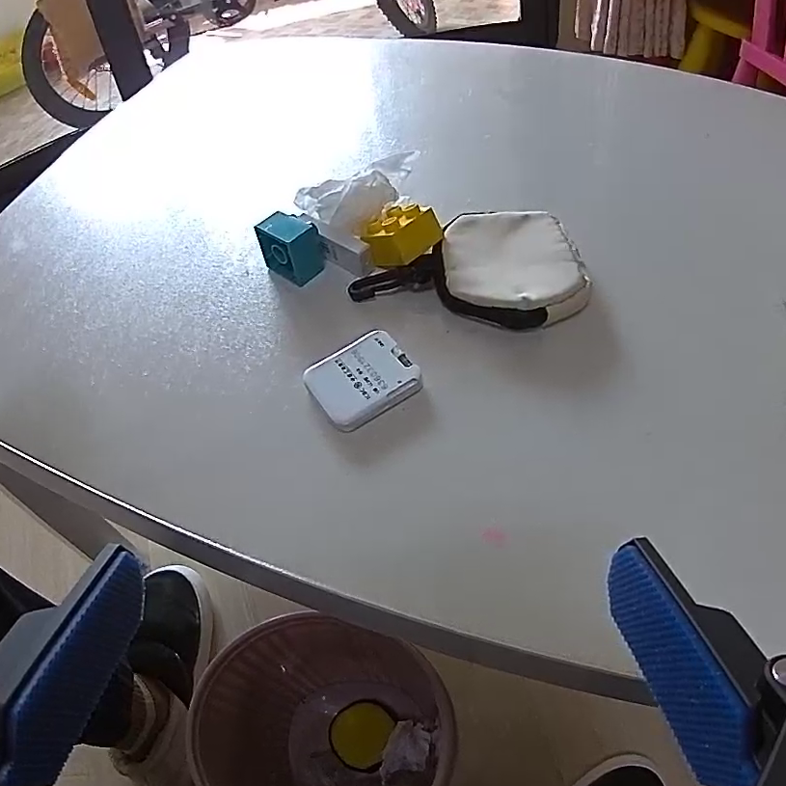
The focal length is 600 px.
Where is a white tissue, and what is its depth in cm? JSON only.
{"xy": [337, 204], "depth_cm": 32.4}
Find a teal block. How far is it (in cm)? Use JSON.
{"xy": [288, 243], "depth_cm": 30.8}
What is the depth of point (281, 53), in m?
0.579
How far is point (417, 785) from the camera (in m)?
0.479
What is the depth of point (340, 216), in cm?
32.5
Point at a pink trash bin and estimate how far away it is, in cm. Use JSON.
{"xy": [262, 705], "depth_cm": 51.4}
